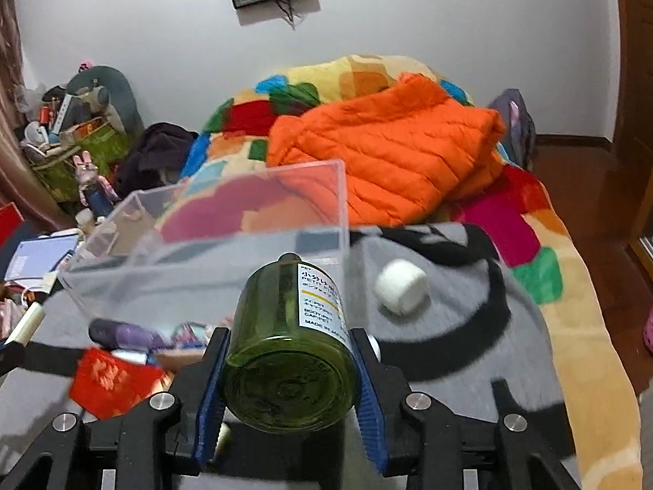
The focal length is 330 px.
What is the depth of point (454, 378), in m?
0.19
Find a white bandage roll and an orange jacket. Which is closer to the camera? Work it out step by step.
White bandage roll: pixel (401, 284), depth ≈ 23.0 cm
Orange jacket: pixel (414, 150), depth ≈ 49.8 cm
Comparison: 23.0 < 49.8
Answer: white bandage roll
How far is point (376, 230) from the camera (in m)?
0.32
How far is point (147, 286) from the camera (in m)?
0.25
